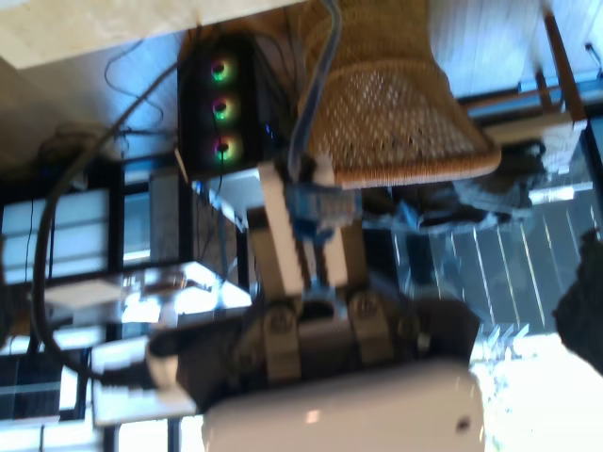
If I'm looking through this camera, how far away is the surface at (144, 143)? Answer: It's roughly 2.48 m from the lens.
Depth reading at the surface at (374, 82)? Answer: Around 1.44 m.
dist the surface at (144, 143) to the surface at (481, 256)? Answer: It comes to 1.63 m.
When you look at this photo, can you tell me which of the two, the surface at (49, 100) or the surface at (537, 201), is positioned farther away from the camera that took it? Answer: The surface at (537, 201) is the farther one.
whether the surface at (504, 341) is farther from the viewer than the surface at (103, 425) Answer: Yes
